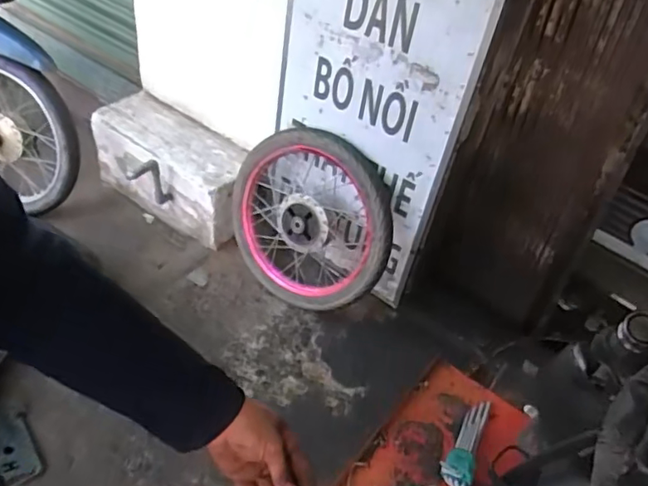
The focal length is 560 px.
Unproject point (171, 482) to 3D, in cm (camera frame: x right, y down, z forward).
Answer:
(-35.7, 55.8, 133.2)

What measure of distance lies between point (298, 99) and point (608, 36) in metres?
0.782

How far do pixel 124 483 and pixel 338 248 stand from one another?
82.3 centimetres

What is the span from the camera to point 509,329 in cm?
196.8

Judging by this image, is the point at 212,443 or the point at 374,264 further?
the point at 374,264

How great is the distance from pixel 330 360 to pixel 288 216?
18.52 inches

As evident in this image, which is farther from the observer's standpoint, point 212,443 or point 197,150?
point 197,150

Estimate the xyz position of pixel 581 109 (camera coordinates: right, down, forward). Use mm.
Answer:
(626, -327, 1369)

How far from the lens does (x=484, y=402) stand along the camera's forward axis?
3.632ft

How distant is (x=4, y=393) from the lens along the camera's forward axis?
138.3 centimetres

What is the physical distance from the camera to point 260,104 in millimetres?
1848

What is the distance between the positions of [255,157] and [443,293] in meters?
0.768

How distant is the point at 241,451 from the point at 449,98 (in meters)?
1.008

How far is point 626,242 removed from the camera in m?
1.765

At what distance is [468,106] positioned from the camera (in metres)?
1.332

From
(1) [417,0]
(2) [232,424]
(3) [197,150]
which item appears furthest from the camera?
(3) [197,150]

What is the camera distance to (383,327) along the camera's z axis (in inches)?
69.06

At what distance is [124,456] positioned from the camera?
1359 mm

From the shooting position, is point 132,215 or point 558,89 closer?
point 558,89

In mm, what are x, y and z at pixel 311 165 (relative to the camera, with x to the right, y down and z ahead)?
(-36, -225, 1619)

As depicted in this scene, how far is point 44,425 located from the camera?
1.370 m

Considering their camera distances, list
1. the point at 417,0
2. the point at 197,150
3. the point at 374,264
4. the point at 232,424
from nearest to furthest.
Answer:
the point at 232,424 → the point at 417,0 → the point at 374,264 → the point at 197,150

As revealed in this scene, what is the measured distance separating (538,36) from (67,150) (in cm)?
142.1
